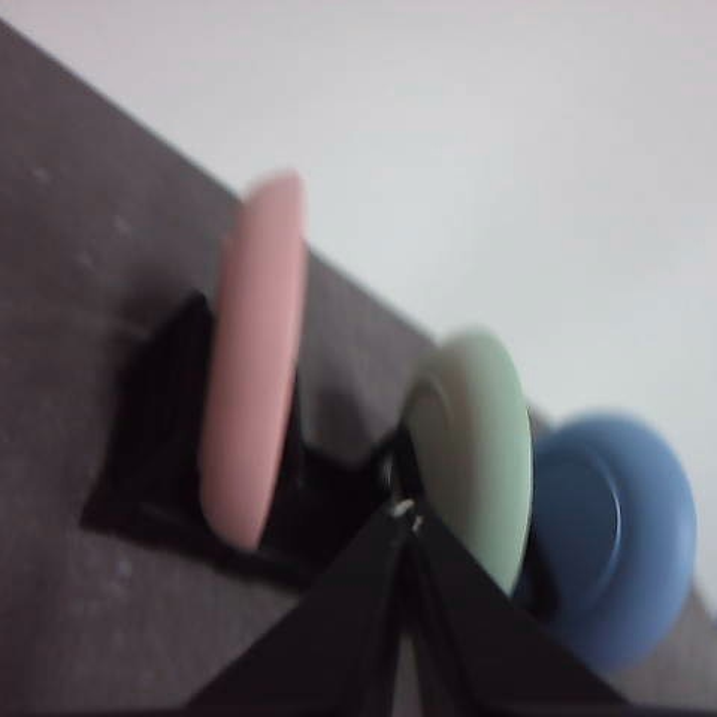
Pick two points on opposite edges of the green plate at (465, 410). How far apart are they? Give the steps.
Real size ≈ 14.7 cm
Opposite edges: (443, 345), (516, 575)
Size in pixels = √((516 - 443)² + (575 - 345)²) = 241 px
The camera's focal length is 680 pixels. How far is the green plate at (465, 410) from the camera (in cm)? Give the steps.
Distance from the camera = focal length · real size / size in pixels = 680 · 14.7 / 241 = 41.5 cm
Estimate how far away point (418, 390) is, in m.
0.467
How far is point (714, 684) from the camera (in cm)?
84.5
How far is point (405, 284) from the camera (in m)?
0.855
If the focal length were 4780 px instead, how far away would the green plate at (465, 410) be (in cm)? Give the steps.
Distance from the camera = focal length · real size / size in pixels = 4780 · 14.7 / 241 = 291.6 cm
